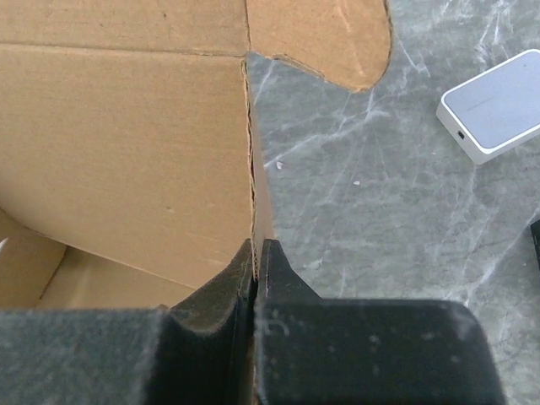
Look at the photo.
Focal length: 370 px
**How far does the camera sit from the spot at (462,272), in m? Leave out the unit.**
0.295

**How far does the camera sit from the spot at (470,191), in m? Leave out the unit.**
0.316

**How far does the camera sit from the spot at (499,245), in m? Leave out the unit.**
0.297

